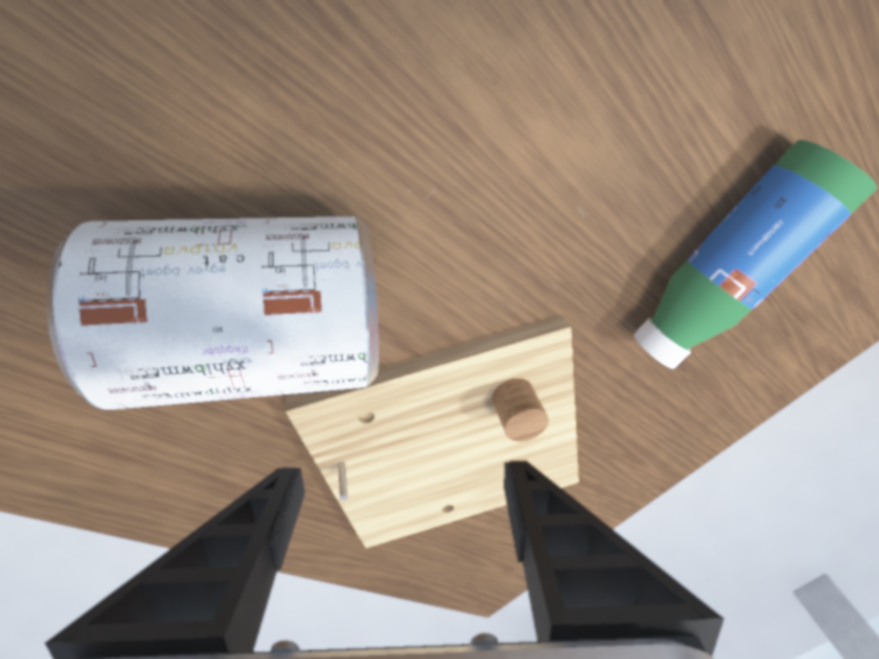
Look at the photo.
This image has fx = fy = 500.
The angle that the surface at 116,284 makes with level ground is 49 deg.
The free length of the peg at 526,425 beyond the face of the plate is 2.7cm.
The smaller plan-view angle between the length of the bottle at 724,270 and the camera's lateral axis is 57 deg.
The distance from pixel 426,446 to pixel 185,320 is 18.7cm.
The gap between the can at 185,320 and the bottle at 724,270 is 15.9cm.
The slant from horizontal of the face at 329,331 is 17 deg.
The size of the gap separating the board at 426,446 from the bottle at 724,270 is 3.8cm.
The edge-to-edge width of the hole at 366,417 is 1.0cm.
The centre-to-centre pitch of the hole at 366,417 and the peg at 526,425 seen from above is 9.1cm.
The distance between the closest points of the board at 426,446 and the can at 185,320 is 3.9cm.
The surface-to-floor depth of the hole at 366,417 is 0.4cm.
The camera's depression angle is 52 deg.
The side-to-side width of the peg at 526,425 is 2.7cm.
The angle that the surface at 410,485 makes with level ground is 0 deg.
